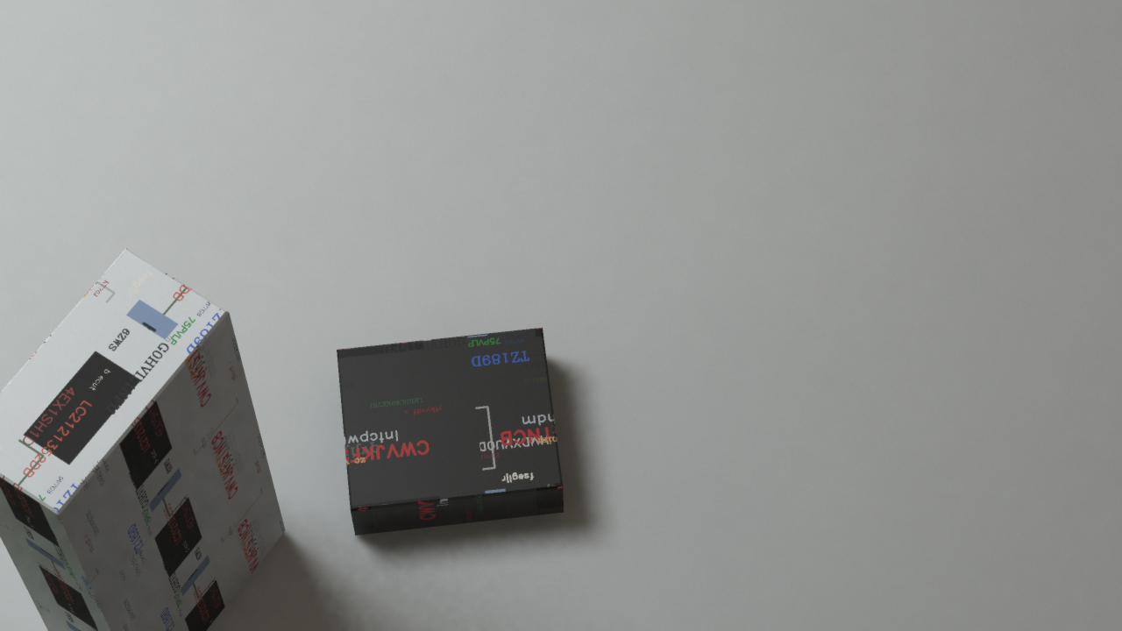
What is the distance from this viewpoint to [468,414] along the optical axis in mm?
934

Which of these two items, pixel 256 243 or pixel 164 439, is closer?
pixel 164 439

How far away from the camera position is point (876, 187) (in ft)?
3.298

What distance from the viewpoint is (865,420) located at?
3.142 feet

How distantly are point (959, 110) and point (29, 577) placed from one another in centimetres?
41.3

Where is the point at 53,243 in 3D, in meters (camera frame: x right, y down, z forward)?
(-0.198, -0.028, 0.996)

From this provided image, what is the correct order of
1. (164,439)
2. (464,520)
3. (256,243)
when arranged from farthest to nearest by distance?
(256,243) → (464,520) → (164,439)

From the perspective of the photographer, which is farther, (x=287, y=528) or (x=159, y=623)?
(x=287, y=528)

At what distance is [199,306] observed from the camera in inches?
30.99

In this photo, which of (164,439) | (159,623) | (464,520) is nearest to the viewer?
(164,439)

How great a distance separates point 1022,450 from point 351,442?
0.249 metres

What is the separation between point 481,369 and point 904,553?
0.168 metres

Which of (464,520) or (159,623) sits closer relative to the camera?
(159,623)

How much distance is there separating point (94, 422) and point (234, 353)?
58 mm

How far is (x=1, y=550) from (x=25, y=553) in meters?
0.116

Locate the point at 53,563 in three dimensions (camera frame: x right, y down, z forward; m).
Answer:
(-0.161, 0.078, 0.810)

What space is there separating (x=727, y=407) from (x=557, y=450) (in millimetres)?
73

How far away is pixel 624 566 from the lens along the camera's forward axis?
0.931 metres

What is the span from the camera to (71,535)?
771 mm

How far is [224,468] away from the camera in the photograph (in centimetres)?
85.2

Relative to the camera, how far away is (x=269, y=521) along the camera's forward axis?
917 mm

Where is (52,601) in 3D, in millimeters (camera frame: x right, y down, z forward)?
(-171, 96, 859)

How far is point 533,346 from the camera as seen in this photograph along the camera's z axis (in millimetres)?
947
